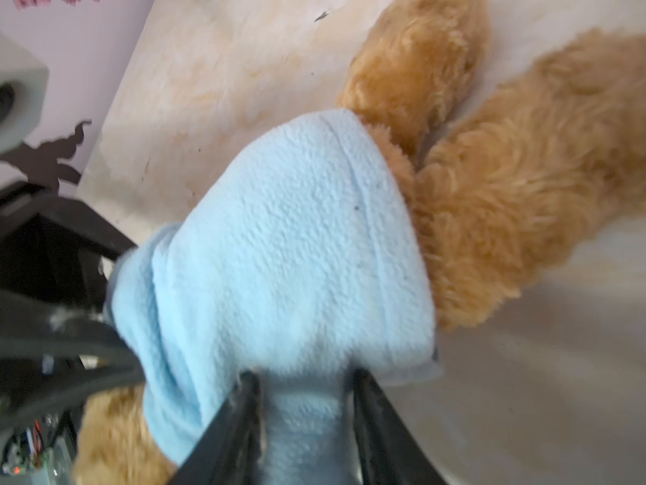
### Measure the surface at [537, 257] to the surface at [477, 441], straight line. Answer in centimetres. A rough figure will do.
8

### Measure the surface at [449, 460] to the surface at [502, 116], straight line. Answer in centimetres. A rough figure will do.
14

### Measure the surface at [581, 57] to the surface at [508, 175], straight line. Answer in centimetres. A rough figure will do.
4

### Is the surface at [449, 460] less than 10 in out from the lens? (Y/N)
Y

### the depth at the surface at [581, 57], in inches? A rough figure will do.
4

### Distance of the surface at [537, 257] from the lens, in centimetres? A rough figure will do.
10

